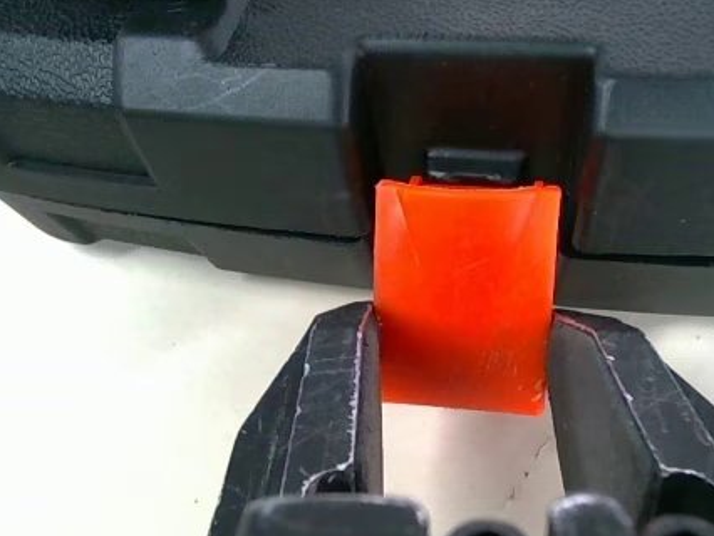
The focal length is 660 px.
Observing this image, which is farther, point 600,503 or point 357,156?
point 357,156

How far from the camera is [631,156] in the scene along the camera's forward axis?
93 millimetres

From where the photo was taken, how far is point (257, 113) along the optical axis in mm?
106

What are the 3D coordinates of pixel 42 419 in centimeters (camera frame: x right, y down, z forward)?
(-6.6, 3.2, 14.4)

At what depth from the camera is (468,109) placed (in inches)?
4.14

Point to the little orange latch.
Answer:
(465, 292)

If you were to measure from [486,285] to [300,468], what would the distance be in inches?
1.85

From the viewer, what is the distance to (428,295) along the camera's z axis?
0.10m

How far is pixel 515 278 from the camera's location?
9.9 cm

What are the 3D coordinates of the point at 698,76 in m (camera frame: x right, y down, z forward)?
(0.047, -0.027, 0.089)

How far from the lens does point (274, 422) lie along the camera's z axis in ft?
0.23

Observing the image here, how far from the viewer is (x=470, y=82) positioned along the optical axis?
102 mm

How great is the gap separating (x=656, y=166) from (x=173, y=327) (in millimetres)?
105

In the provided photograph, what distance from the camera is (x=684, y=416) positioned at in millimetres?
67

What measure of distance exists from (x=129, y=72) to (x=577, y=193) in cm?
7.5

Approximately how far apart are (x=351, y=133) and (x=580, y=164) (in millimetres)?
35

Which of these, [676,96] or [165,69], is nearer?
[676,96]

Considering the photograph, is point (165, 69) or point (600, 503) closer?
point (600, 503)
